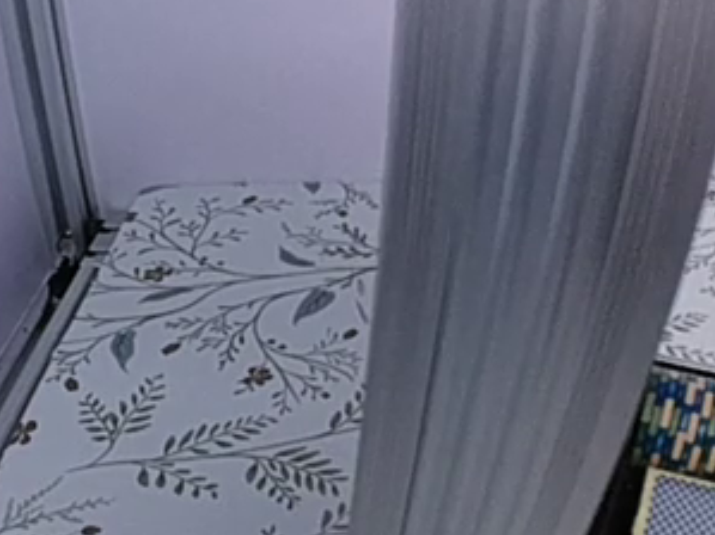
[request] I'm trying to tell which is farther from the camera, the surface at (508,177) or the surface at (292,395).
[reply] The surface at (292,395) is deeper.
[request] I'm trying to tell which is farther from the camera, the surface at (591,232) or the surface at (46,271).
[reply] The surface at (46,271) is deeper.
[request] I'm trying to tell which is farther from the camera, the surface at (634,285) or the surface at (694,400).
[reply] The surface at (694,400) is deeper.
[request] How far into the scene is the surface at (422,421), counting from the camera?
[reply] I'd say 9.8 centimetres.
